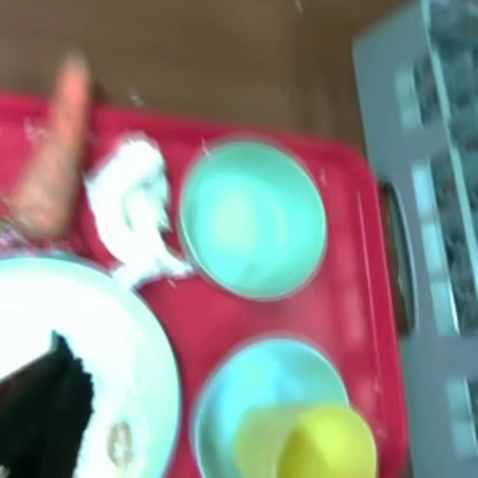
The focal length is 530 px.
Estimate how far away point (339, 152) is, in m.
0.490
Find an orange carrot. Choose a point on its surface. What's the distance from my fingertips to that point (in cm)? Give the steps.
Where the fingertips would meet: at (301, 374), depth ~ 9.5 cm
Orange carrot: at (41, 201), depth ~ 32.4 cm
Forward = object depth - fingertip depth = 32.4 - 9.5 = 22.9 cm
Right of the fingertips ~ -16.4 cm
Down from the fingertips ~ -2.6 cm
Distance = sqrt(forward**2 + right**2 + down**2) = sqrt(22.9**2 + (-16.4)**2 + (-2.6)**2) = 28.3 cm
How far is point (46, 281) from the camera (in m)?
0.332
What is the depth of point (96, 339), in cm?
34.3
